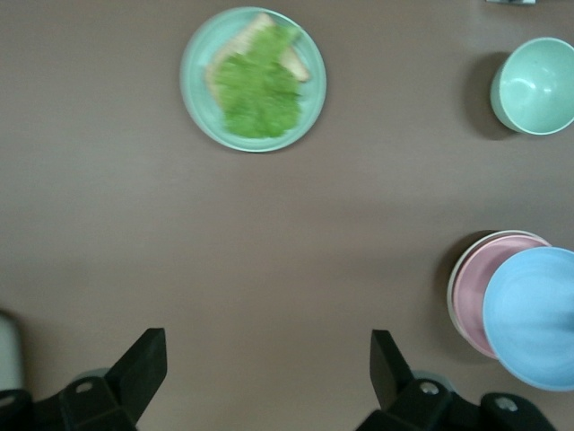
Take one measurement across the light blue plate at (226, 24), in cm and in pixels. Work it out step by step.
Actual size ≈ 21.0 cm
Edge pixels: (180, 79), (326, 79)
Size in the image = 326 - 180 = 146 px
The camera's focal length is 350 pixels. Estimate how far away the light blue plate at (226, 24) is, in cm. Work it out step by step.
Depth = focal length × actual size / size in the image = 350 × 21.0 / 146 = 50.3 cm
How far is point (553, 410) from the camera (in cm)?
60.6
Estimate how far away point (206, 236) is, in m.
0.529
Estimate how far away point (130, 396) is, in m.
0.120
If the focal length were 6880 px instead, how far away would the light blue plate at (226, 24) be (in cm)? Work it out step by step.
Depth = focal length × actual size / size in the image = 6880 × 21.0 / 146 = 989.6 cm
